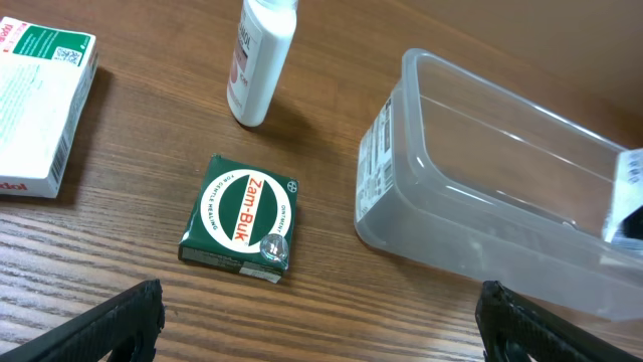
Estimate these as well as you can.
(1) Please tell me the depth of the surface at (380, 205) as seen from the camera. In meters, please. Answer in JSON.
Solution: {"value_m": 0.21}
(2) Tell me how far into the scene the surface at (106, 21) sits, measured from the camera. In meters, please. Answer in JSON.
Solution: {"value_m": 0.28}
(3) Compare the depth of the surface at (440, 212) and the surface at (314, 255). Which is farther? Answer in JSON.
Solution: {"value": "surface at (314, 255)"}
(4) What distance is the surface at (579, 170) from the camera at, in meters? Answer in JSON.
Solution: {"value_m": 0.31}
